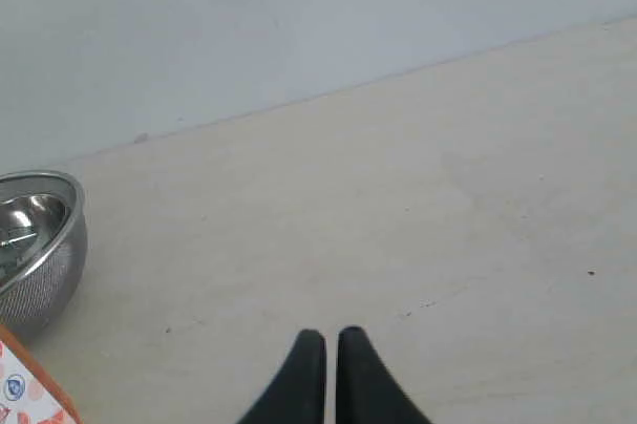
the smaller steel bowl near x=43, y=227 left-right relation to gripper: left
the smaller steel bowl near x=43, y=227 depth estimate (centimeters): 45.7
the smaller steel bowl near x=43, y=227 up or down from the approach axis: down
